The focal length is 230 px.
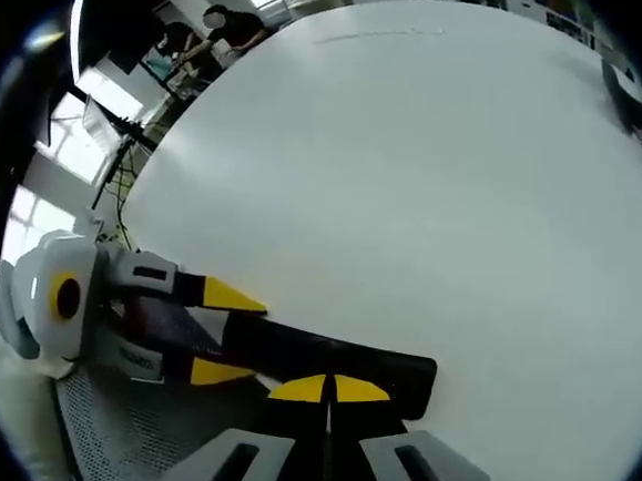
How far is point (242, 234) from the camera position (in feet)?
0.731

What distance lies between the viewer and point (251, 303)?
16.6 centimetres

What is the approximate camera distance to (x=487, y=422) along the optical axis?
0.266 feet

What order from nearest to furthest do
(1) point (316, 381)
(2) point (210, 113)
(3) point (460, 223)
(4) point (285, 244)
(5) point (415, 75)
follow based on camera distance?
(1) point (316, 381)
(3) point (460, 223)
(4) point (285, 244)
(5) point (415, 75)
(2) point (210, 113)

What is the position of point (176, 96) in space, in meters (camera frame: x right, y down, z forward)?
(-1.132, -1.170, 1.330)

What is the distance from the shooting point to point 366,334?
0.139m

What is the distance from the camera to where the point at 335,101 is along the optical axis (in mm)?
255

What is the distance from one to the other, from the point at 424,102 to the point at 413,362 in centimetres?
24.1

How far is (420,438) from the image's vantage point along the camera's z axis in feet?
0.151

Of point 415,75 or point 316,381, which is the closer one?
point 316,381

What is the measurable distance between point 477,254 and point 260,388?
18.3cm

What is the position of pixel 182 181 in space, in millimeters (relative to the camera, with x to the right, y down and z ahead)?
(-243, -110, 352)

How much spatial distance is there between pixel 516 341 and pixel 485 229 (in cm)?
7.8

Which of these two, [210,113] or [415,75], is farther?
[210,113]

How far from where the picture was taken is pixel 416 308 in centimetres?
13.3

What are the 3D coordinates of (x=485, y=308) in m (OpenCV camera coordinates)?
(0.101, 0.040, 0.113)

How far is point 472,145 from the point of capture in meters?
0.158

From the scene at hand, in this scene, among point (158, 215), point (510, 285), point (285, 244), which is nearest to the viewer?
point (510, 285)

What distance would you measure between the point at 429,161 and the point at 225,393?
0.253m

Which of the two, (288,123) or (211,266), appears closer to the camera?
(211,266)

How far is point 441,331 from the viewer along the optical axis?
0.120 metres

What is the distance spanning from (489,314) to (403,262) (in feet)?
0.224

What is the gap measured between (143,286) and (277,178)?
0.162 m
